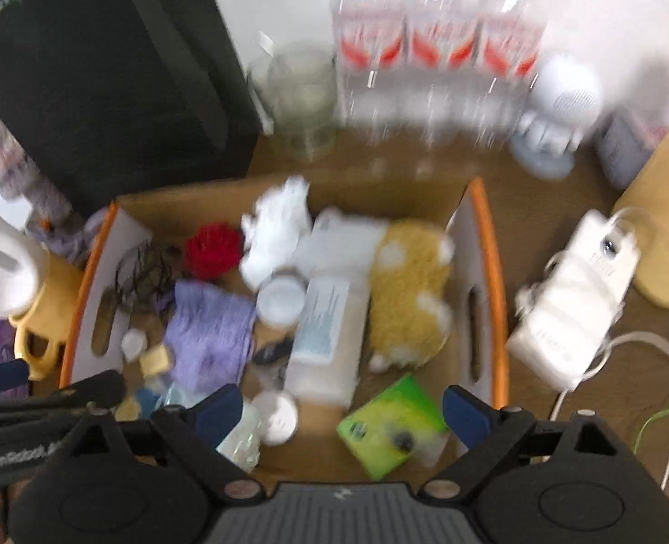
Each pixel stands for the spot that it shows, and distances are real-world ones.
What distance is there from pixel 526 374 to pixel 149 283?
0.35 metres

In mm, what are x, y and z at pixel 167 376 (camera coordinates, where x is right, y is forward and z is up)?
(-145, 258, -86)

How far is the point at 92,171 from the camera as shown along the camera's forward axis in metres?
0.31

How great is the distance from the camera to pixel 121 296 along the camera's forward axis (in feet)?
0.94

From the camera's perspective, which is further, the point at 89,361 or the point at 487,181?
the point at 487,181

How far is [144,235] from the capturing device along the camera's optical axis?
1.054ft

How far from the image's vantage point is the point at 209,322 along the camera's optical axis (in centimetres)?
26.6

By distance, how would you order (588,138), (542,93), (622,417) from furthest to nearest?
(588,138), (542,93), (622,417)

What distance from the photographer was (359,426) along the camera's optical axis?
21.1cm

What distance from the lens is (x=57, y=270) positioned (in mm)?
271

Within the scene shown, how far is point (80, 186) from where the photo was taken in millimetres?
327

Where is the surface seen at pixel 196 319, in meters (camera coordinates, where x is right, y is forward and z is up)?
(-0.115, 0.266, -0.037)

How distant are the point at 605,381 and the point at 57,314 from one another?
53.3cm

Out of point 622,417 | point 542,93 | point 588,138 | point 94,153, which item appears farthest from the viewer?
point 588,138

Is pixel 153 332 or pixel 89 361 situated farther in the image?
pixel 153 332

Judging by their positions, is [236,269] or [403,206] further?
[236,269]

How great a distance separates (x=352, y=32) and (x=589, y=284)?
0.28 meters

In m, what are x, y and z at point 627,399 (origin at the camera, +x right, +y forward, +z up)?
(0.260, 0.201, -0.104)

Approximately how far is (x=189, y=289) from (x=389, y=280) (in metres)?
0.16

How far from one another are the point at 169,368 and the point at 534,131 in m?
0.43

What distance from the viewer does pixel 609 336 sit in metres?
0.23

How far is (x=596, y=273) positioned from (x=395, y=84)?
0.24m

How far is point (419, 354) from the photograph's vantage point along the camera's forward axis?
21.6cm
